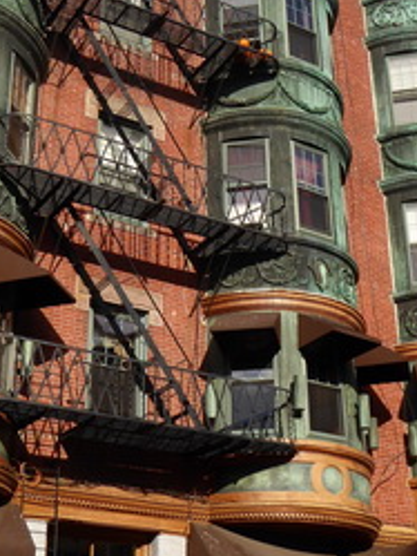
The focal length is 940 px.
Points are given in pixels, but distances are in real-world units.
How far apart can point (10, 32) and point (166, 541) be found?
8.53 m

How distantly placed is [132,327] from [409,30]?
10571mm

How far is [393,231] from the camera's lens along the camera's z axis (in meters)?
20.2

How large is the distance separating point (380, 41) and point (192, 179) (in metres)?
6.93

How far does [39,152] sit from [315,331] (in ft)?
18.3

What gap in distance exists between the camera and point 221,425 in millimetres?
15570

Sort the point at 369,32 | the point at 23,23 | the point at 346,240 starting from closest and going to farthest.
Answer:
the point at 23,23, the point at 346,240, the point at 369,32

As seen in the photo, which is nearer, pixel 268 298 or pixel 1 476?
pixel 1 476

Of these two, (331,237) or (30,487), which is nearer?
(30,487)

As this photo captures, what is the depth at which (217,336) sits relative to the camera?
16561 millimetres

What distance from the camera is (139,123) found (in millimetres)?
17412

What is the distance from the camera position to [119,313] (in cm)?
1591

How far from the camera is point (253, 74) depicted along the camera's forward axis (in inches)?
732

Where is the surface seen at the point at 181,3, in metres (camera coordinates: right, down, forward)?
(-0.56, -5.63, 19.36)

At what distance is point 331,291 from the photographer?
1700cm

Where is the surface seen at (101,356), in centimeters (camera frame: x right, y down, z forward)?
(-177, 129, 1534)

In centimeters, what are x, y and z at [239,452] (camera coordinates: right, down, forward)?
(50, 281, 1514)

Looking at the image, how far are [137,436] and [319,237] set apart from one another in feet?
17.7

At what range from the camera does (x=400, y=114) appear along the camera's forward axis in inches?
844

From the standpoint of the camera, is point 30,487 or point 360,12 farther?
point 360,12

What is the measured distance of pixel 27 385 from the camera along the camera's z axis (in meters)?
14.1

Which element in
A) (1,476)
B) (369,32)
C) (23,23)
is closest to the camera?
(1,476)

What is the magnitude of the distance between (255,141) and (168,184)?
1.96 m
